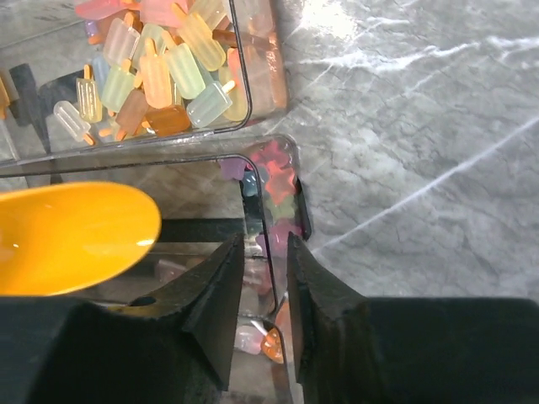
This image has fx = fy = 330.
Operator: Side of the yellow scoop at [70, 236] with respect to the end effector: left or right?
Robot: left
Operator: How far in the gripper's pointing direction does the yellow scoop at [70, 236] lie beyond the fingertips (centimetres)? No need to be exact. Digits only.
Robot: 1
